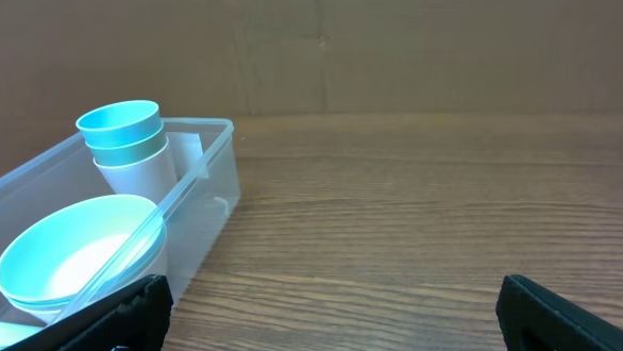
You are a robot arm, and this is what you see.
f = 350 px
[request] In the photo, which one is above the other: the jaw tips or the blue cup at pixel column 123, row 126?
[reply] In the photo, the blue cup at pixel column 123, row 126 is above the jaw tips.
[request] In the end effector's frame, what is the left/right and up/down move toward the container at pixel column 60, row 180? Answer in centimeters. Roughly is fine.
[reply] It's 29 cm left and 9 cm down.
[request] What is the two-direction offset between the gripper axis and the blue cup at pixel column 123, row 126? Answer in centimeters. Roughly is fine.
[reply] You'd move 20 cm left and 3 cm down.
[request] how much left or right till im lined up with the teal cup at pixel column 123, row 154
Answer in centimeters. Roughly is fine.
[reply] Probably 21 cm left.
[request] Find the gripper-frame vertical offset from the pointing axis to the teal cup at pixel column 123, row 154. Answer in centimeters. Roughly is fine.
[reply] Move 6 cm down.
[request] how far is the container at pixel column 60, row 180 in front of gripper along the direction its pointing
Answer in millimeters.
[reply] It's 254 mm.
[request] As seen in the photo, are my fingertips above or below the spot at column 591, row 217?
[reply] In the photo, the fingertips are below the spot at column 591, row 217.
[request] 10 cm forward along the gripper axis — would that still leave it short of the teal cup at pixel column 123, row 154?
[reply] yep
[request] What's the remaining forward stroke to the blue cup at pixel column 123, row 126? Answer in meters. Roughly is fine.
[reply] Around 0.25 m forward.
